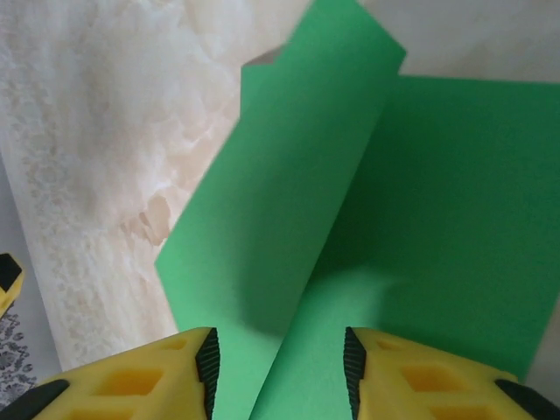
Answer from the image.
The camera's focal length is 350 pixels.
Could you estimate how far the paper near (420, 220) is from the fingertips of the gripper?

~4.8 centimeters

